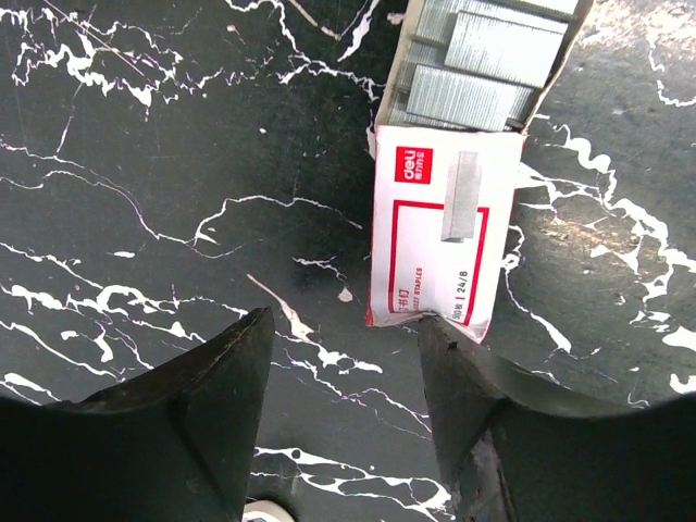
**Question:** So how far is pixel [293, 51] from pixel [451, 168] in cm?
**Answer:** approximately 5.8 cm

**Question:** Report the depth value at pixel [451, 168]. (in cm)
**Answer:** approximately 11.5 cm

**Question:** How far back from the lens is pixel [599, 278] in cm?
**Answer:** approximately 13.0 cm

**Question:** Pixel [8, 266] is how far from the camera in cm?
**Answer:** approximately 19.8 cm

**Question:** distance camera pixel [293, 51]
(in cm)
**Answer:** approximately 12.3 cm

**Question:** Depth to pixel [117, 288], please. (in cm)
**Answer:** approximately 18.6 cm

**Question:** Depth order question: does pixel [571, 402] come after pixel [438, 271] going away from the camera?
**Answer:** no

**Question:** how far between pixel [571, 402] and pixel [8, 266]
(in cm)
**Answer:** approximately 23.7 cm

